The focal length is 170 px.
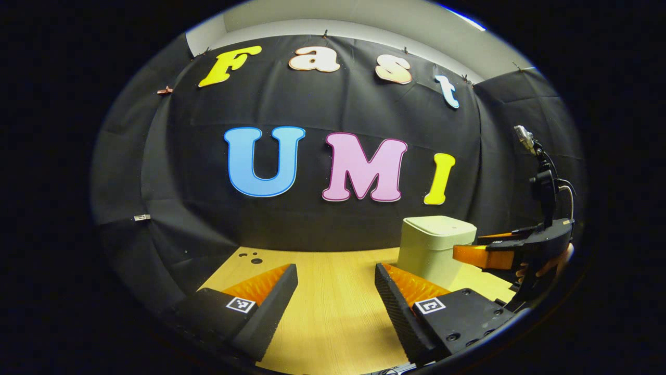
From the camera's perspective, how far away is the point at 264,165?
61.5 centimetres

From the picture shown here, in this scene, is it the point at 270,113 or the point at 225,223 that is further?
the point at 225,223

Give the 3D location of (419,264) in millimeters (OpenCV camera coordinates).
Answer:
(237, 228, 371)

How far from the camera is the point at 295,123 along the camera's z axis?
0.607m

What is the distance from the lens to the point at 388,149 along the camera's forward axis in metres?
0.656

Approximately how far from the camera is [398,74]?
0.604 m

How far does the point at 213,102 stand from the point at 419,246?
1.027 meters

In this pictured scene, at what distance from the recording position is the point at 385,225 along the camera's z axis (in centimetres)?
74.3

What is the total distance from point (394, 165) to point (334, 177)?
26.6 cm

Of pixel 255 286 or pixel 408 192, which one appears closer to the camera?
pixel 255 286

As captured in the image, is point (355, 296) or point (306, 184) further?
point (306, 184)

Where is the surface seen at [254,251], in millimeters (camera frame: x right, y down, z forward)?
(-394, 344, 720)

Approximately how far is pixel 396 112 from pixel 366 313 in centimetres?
87.4

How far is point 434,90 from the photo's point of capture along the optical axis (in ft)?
2.076

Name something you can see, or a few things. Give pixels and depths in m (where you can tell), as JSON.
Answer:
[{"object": "cable", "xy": [571, 195]}, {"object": "bin", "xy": [434, 247], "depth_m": 0.326}]

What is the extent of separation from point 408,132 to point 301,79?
55.1 cm

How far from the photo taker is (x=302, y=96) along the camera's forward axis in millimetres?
589

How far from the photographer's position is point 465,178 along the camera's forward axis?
713 mm
